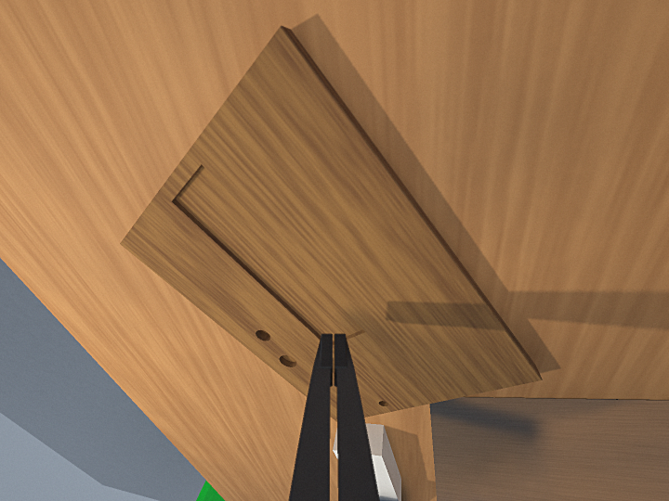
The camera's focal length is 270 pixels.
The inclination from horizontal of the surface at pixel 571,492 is 90 deg.
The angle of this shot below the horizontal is 55 deg.
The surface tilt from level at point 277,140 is 0 deg.
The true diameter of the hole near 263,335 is 1 cm.
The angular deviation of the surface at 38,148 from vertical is 90 deg.
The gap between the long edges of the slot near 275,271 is 3 cm.
